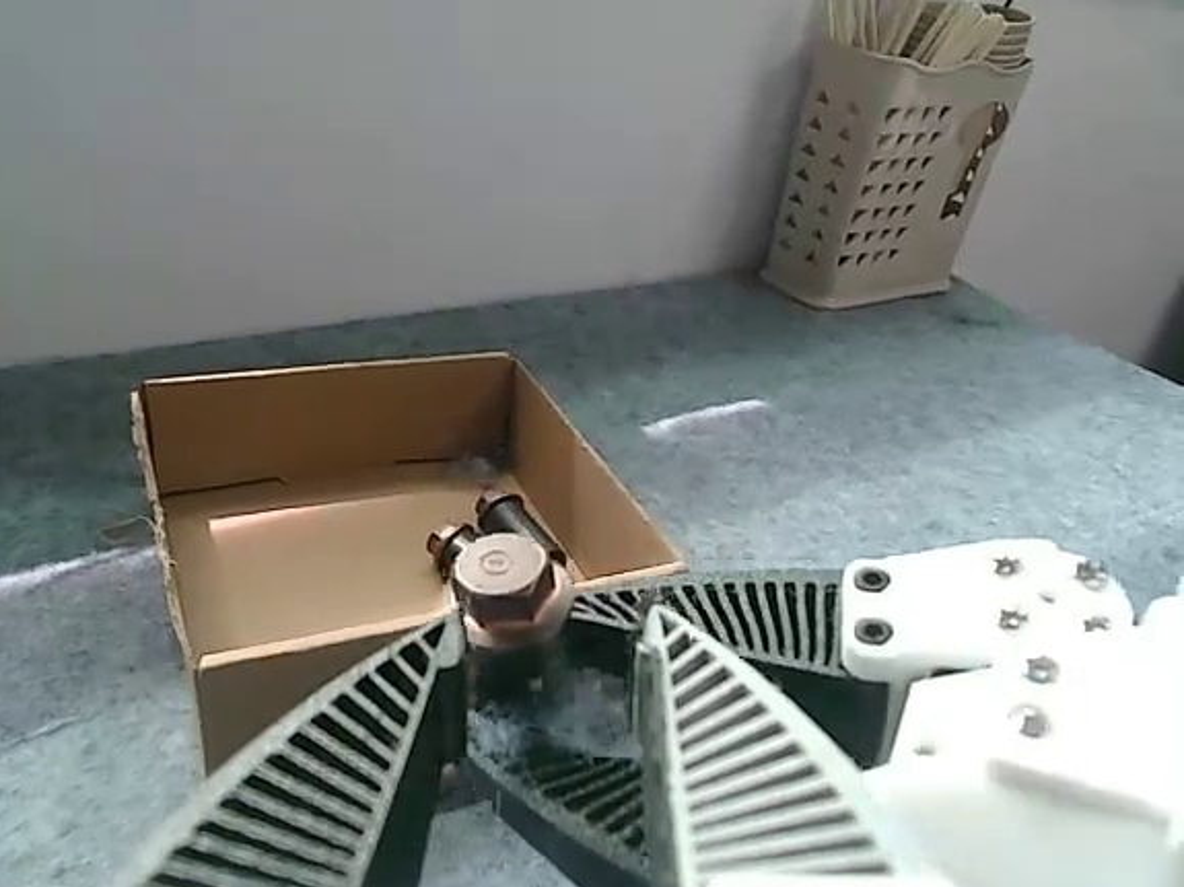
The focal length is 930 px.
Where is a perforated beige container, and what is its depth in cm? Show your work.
Position in the image: (898, 138)
Edges: (863, 303), (922, 69)
Span in the image = √((922 − 863)² + (303 − 69)²) = 241 px
True span ≈ 15.2 cm
Depth = focal length × true span / span in the image = 930 × 15.2 / 241 = 58.7 cm
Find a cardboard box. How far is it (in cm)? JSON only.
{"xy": [303, 482], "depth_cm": 39.4}
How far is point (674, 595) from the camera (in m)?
0.169
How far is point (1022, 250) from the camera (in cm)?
79.1
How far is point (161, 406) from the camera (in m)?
0.353
